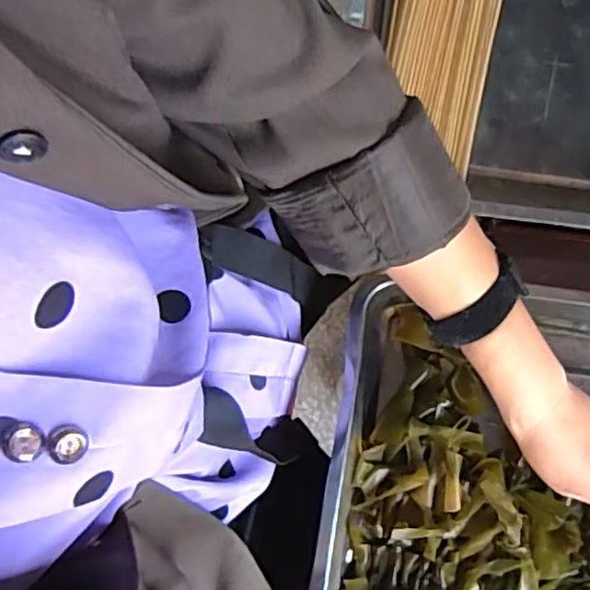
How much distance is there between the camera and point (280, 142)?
305 mm

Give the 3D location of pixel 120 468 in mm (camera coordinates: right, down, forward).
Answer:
(-61, 67, 251)

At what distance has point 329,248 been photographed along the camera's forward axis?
34.0 centimetres

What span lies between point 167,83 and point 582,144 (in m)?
0.375

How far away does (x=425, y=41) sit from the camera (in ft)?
1.765

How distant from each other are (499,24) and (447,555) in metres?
0.461

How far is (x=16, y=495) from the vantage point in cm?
22.0

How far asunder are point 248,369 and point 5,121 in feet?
0.782

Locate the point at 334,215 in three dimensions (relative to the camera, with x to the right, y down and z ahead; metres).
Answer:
(0.025, -0.041, 0.324)

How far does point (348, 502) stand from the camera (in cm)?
45.6

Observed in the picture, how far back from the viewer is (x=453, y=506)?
0.440 m

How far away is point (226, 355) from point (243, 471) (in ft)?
0.329

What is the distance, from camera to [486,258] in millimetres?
340

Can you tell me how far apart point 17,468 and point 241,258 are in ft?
0.772

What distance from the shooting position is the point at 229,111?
28.9cm

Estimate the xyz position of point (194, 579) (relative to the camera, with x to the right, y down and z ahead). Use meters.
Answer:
(-0.063, 0.199, 0.446)

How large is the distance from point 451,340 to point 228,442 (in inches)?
5.80

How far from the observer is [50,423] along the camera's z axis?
23.1 centimetres
